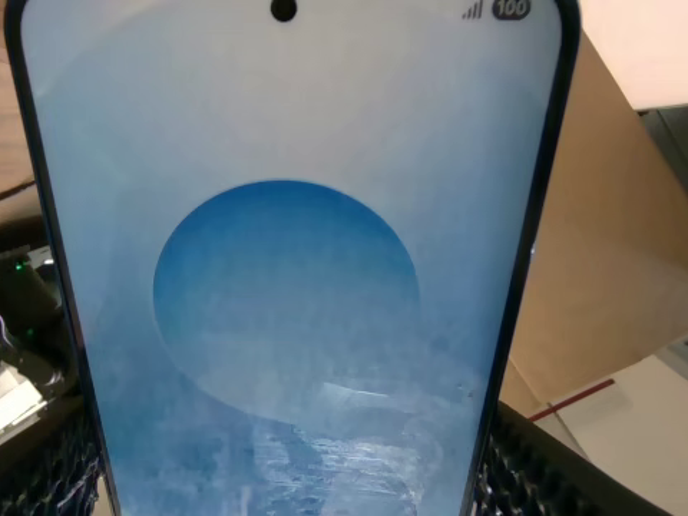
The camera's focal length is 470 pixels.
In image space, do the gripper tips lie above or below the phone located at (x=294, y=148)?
Below.
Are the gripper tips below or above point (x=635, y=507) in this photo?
Above.
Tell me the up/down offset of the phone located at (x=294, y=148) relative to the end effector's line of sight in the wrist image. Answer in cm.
Up by 5.6 centimeters.
